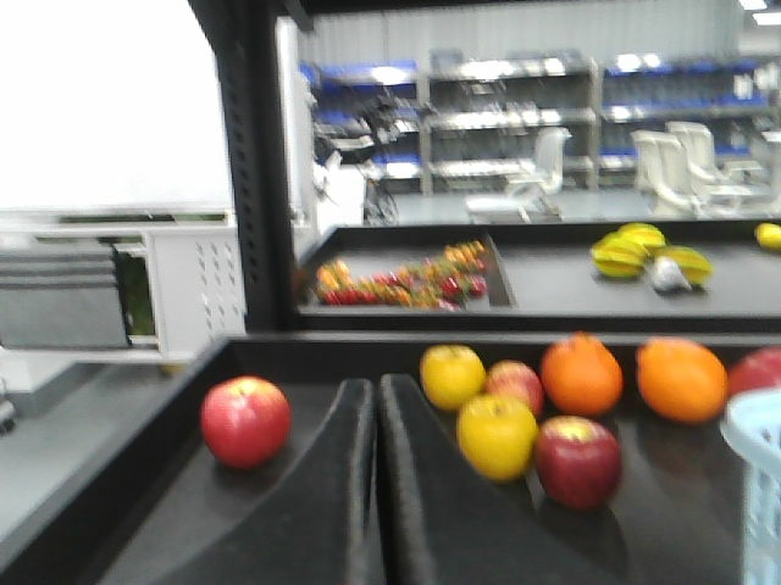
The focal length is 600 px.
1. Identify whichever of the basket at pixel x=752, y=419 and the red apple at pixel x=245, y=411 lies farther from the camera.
red apple
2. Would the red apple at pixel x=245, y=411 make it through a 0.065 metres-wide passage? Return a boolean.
false
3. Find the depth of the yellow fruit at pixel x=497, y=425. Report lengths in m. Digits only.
0.609
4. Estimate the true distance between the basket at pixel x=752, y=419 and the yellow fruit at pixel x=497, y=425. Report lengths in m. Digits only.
0.232
